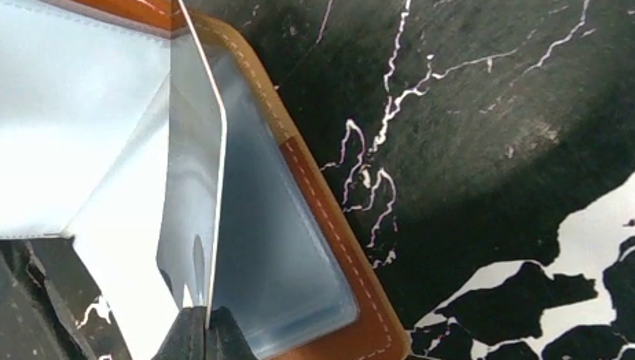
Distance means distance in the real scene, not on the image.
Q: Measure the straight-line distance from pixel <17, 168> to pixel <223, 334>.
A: Straight line: 8.2 centimeters.
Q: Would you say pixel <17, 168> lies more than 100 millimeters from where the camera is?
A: Yes.
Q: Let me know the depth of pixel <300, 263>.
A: That's 14.2 centimeters.
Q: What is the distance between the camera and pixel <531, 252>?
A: It's roughly 12.3 centimeters from the lens.
